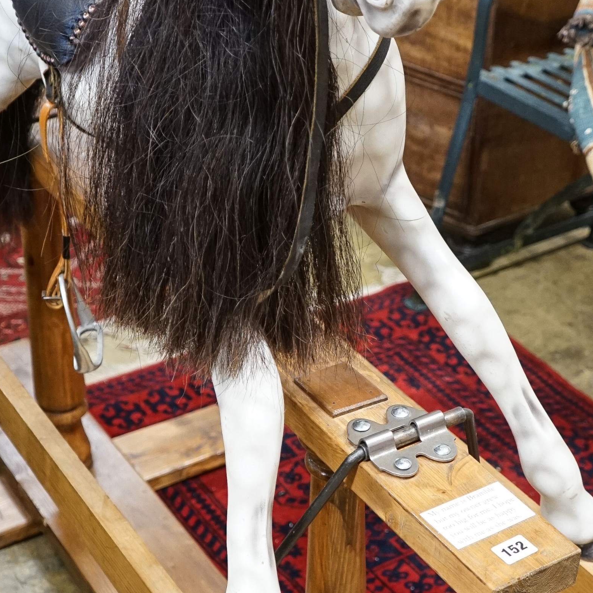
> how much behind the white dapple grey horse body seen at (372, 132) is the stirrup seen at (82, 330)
Depth difference is 0.34 meters.
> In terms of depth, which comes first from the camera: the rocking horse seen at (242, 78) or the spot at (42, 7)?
That's the rocking horse seen at (242, 78).
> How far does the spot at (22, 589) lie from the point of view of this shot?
It's 2.13 meters away.
